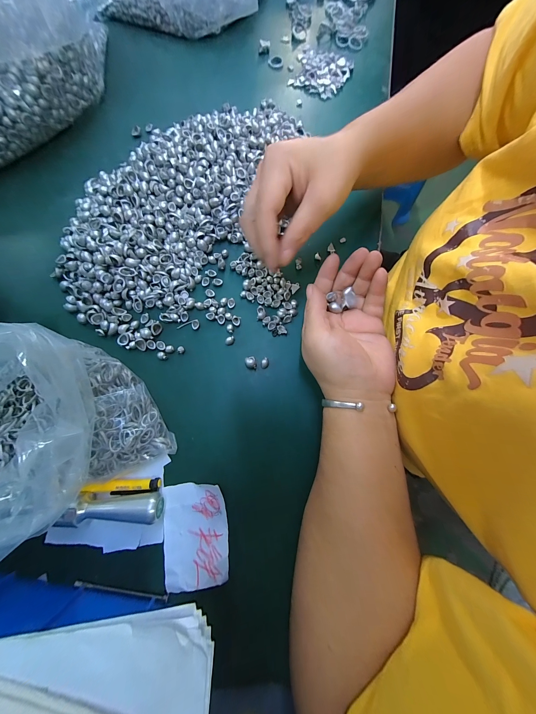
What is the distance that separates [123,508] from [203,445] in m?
0.073

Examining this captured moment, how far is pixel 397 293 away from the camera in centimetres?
23.2

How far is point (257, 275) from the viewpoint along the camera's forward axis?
0.859 ft

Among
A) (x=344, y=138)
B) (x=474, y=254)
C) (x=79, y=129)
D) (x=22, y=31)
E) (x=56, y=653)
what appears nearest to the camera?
(x=56, y=653)

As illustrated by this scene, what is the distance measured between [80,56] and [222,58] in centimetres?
19.5

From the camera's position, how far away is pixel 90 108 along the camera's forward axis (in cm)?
32.0

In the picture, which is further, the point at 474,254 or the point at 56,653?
the point at 474,254

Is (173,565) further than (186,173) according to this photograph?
No

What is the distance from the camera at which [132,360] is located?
0.770 feet

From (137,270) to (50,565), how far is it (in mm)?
270

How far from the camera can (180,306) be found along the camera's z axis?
0.248 metres

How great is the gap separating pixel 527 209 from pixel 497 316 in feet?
0.234

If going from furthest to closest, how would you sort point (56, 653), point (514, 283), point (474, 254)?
point (474, 254) → point (514, 283) → point (56, 653)

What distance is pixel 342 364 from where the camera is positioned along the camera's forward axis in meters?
0.179

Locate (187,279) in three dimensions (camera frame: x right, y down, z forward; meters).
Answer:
(-0.086, -0.083, 0.257)

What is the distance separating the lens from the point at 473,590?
0.115 metres

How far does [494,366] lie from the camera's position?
127mm

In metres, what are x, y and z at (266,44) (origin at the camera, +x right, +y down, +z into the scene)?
(-0.002, -0.457, 0.350)

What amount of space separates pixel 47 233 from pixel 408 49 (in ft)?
2.996

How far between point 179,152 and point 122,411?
0.293 m

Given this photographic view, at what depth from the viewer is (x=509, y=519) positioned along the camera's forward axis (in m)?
0.116

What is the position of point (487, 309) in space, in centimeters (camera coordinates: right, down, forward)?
(13.9, -3.0, 15.1)

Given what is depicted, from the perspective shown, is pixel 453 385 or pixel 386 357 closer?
pixel 453 385
